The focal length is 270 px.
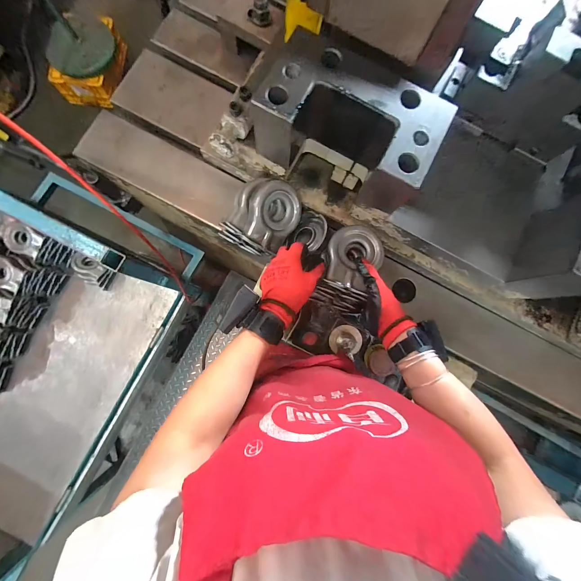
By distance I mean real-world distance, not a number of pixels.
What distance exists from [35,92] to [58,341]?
1.885 m

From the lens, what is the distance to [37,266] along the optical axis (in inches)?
31.39

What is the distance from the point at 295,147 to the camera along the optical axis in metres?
0.438

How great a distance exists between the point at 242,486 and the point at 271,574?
1.97 inches

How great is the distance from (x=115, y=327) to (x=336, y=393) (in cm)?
87.3

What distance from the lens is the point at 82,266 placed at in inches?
34.60

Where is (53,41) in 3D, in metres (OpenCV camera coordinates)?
(-1.294, -1.358, 1.457)

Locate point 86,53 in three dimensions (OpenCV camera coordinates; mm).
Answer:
(-1176, -1365, 1537)

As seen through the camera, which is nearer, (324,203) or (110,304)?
(324,203)

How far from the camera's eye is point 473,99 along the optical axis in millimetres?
430

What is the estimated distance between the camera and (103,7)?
5.213 ft

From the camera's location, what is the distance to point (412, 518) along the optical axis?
160mm

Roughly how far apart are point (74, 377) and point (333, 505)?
3.384ft

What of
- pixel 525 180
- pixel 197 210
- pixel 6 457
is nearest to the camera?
pixel 525 180

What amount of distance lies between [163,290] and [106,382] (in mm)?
348

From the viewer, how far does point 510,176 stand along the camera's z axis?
441mm

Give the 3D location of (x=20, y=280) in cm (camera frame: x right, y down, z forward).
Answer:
(-78.3, -2.8, 77.3)

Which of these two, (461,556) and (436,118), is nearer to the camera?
(461,556)

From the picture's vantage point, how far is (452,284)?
532 mm

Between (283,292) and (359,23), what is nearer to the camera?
(359,23)

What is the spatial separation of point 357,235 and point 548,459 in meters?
1.766

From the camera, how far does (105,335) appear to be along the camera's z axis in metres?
0.900

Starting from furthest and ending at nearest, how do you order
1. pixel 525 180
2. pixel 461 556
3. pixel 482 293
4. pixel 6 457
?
pixel 6 457 → pixel 482 293 → pixel 525 180 → pixel 461 556
